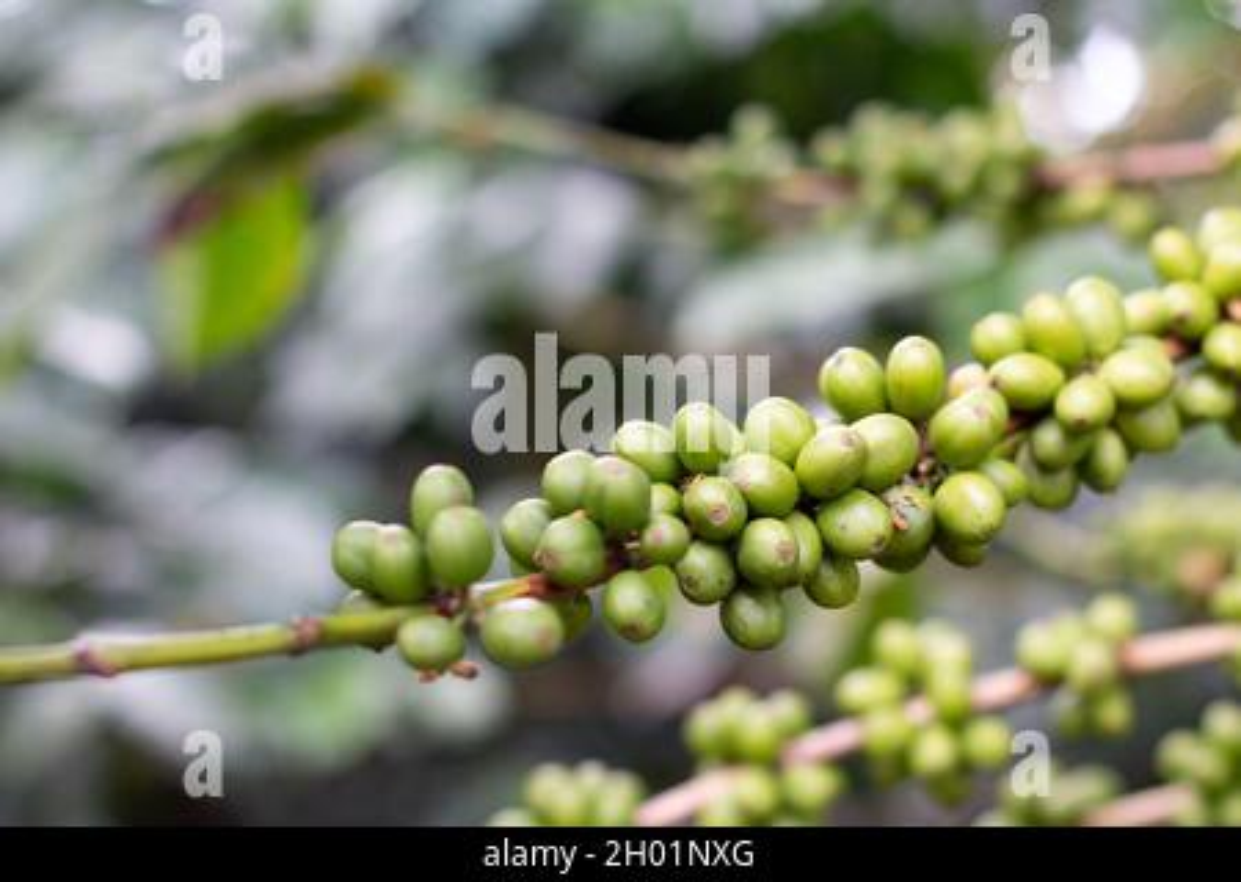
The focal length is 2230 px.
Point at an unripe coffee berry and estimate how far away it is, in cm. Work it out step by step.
Position in the image: (522, 632)
Opposite edges: (481, 635), (563, 629)
Size in the image = sqrt((563 - 481)**2 + (635 - 629)**2) = 82 px
True size ~ 1.3 cm
Distance = focal length * true size / size in the image = 2230 * 1.3 / 82 = 35.4 cm
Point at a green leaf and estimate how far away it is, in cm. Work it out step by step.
Position in the image: (235, 274)
Opposite edges: (175, 362), (299, 180)
Size in the image = sqrt((299 - 175)**2 + (362 - 180)**2) = 220 px
True size ~ 6.4 cm
Distance = focal length * true size / size in the image = 2230 * 6.4 / 220 = 64.9 cm
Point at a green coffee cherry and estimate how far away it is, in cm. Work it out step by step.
Position in the image: (908, 527)
Opposite edges: (900, 571), (914, 486)
Size in the image = sqrt((914 - 900)**2 + (571 - 486)**2) = 86 px
True size ~ 1.4 cm
Distance = focal length * true size / size in the image = 2230 * 1.4 / 86 = 36.3 cm
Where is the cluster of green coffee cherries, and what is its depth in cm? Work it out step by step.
Position in the image: (927, 726)
Opposite edges: (878, 629), (966, 795)
Size in the image = sqrt((966 - 878)**2 + (795 - 629)**2) = 188 px
True size ~ 3.9 cm
Distance = focal length * true size / size in the image = 2230 * 3.9 / 188 = 46.3 cm
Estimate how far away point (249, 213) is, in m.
0.634
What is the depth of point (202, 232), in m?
0.632
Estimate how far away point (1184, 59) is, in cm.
77.8
